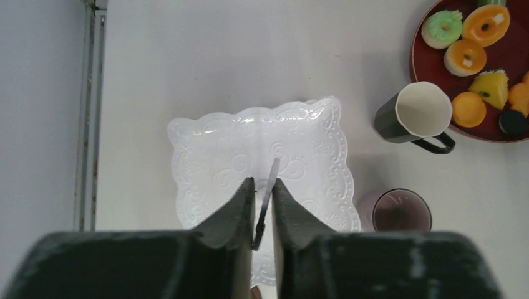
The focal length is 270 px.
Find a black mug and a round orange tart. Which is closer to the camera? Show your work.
Black mug: at (413, 116), depth ~ 42.6 cm
Round orange tart: at (485, 24), depth ~ 48.6 cm
Depths: 42.6 < 48.6
Answer: black mug
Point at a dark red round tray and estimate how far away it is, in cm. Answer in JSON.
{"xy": [508, 53], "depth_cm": 51.2}
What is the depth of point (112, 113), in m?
0.498
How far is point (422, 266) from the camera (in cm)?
3.1
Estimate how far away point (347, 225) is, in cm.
22.2
